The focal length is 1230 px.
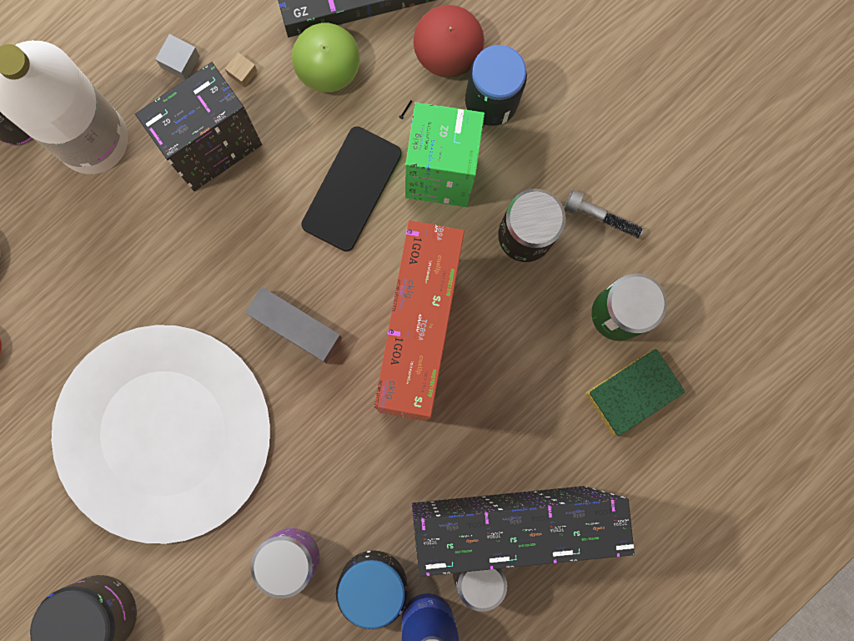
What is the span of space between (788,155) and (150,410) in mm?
822

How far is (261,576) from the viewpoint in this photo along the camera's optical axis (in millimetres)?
1315

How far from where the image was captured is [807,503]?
1.455m

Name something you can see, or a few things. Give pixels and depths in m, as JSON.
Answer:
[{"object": "box", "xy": [200, 127], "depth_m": 1.306}]

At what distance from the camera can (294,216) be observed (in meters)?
1.475

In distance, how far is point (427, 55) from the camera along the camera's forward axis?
56.46 inches

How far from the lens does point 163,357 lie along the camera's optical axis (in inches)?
56.98

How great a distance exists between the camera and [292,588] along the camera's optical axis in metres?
1.315

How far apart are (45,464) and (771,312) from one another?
878 millimetres

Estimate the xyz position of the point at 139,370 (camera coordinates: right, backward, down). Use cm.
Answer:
(-33.7, -144.8, 5.8)

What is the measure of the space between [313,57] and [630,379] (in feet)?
1.713

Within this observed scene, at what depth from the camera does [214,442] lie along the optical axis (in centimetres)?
144.4

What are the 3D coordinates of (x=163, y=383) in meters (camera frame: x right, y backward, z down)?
(-0.310, -1.449, 0.074)

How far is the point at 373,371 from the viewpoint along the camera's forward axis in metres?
1.460

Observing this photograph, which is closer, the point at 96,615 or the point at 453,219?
the point at 96,615

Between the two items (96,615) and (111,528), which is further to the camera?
(111,528)

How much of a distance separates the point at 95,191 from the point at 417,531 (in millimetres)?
611
